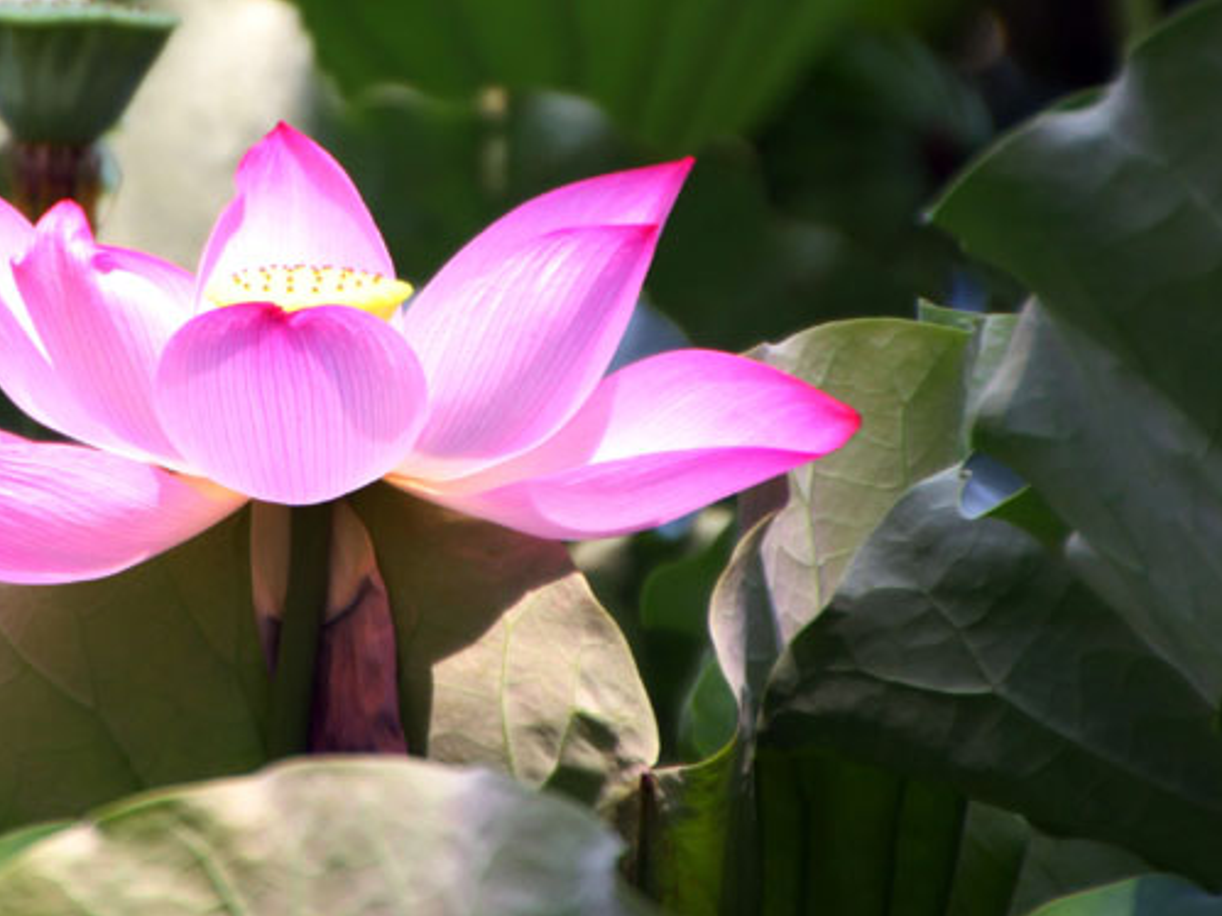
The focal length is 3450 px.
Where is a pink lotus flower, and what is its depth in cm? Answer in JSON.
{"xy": [295, 378], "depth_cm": 63.6}
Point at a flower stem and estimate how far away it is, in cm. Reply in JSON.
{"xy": [299, 630], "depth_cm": 68.5}
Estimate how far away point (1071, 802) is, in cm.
69.8
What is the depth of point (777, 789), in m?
0.718
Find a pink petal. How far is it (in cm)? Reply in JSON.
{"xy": [3, 498], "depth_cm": 64.8}
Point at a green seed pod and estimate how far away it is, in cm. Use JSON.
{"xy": [59, 64], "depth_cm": 77.7}
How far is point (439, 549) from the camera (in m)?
0.713
